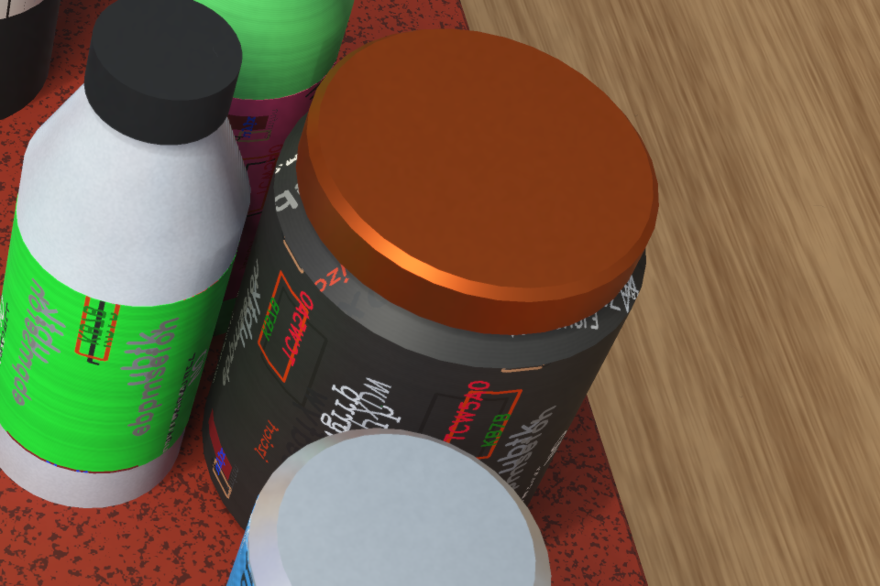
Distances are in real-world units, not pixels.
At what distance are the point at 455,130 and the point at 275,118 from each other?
55 millimetres

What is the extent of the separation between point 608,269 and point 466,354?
3.4 cm

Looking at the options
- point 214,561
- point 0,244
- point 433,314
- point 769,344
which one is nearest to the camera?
point 433,314

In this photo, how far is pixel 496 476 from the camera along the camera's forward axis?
36.6 cm

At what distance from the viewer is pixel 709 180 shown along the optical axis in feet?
5.224

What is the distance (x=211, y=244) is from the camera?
0.434 m

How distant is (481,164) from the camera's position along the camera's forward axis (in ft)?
1.430

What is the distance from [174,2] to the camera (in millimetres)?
421

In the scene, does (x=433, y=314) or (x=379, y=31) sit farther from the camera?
(x=379, y=31)

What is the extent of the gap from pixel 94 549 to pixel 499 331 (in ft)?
0.411

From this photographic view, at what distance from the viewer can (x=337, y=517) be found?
35.0cm

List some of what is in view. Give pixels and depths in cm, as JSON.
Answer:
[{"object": "bottle", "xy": [121, 256], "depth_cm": 42.6}]

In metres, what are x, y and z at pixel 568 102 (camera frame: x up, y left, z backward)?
(0.042, -0.028, -0.455)

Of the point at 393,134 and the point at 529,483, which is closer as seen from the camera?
the point at 393,134

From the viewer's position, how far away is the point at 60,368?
456 millimetres

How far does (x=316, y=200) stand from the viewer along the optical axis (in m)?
0.426

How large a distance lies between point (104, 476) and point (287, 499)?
14.7cm

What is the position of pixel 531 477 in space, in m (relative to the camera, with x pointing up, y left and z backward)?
(-0.043, -0.021, -0.481)
